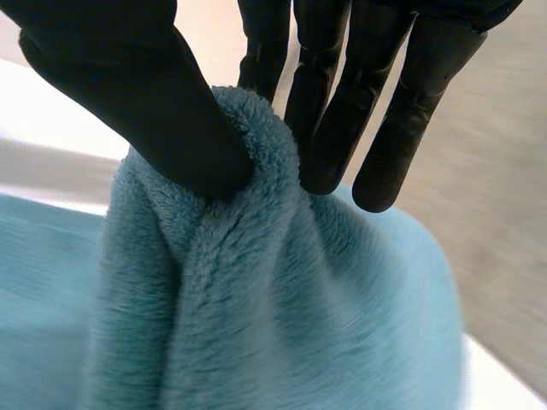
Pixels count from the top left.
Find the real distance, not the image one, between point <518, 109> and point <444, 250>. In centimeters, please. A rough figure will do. 25 cm.
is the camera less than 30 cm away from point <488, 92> No.
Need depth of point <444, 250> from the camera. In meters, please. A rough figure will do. 0.56 m.
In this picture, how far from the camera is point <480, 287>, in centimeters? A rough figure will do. 52 cm.
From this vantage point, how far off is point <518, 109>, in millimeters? 512 mm.
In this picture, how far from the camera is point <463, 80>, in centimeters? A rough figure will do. 57 cm.
